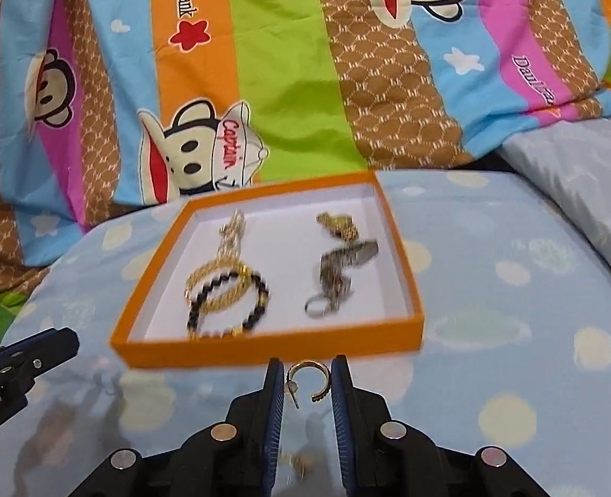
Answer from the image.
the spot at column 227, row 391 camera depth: 184 mm
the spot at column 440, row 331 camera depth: 193 mm
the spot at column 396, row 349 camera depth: 181 mm
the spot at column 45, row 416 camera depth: 184 mm
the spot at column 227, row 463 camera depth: 64 mm
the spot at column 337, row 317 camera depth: 221 mm
